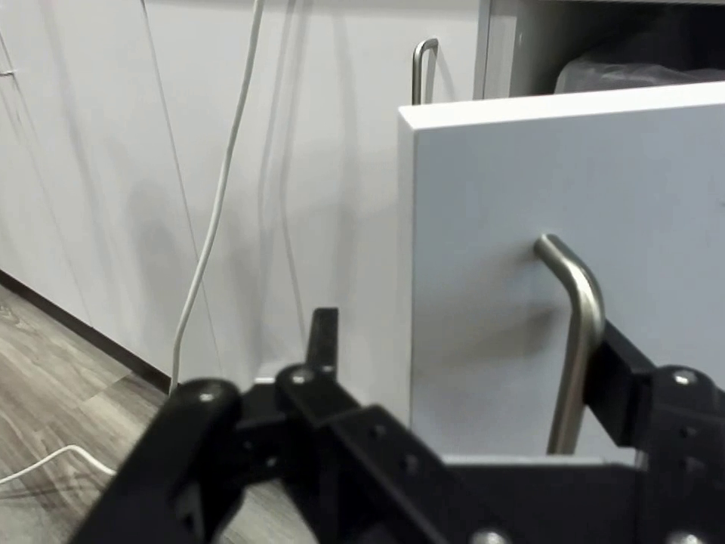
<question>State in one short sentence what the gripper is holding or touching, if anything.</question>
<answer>The gripper's right finger appears to be touching a metal handle.</answer>
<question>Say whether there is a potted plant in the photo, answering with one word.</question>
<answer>No</answer>
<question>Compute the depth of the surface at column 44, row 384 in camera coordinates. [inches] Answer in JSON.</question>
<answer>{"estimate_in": 52}</answer>
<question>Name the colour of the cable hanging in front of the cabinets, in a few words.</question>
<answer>White</answer>
